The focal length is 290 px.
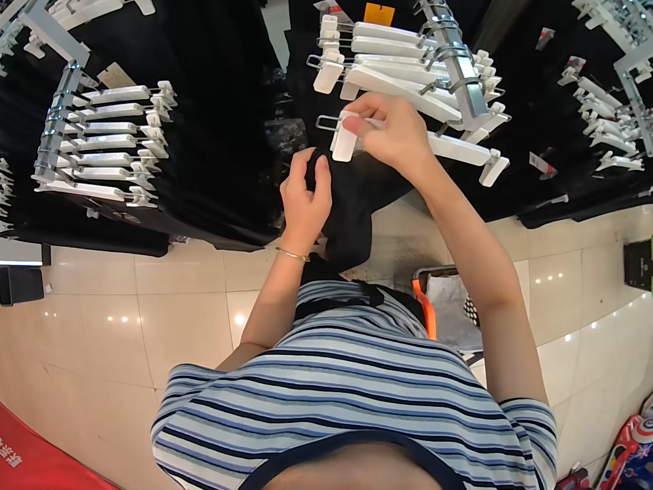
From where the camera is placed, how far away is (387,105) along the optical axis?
0.260 metres

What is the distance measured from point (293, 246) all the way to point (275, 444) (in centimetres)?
25.2

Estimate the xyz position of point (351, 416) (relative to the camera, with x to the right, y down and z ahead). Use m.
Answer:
(0.020, 0.135, 0.196)

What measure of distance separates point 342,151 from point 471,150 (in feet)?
0.605

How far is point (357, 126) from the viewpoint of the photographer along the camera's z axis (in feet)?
0.948

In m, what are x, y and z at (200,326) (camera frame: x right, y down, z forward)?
(-0.719, 0.467, 1.481)

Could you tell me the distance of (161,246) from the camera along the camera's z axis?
1.397 m

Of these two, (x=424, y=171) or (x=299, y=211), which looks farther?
(x=299, y=211)

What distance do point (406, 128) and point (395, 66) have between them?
0.159 meters

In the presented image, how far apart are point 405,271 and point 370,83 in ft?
4.261

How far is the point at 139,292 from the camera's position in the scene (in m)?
1.491

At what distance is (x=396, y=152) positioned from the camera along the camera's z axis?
0.848 ft

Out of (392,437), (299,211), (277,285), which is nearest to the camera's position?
(392,437)

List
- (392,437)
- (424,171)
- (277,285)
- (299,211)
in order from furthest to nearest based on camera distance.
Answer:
(277,285) > (299,211) > (424,171) > (392,437)

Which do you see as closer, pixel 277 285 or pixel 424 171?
pixel 424 171

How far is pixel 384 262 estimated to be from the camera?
1522 mm

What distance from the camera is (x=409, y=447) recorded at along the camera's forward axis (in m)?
0.168

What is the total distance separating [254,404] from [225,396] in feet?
0.086

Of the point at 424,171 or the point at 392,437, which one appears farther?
the point at 424,171

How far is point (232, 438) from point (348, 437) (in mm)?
87

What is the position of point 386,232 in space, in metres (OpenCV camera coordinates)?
(0.332, -0.068, 1.561)

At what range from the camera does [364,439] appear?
173 mm

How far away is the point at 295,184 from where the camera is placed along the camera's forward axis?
334 mm
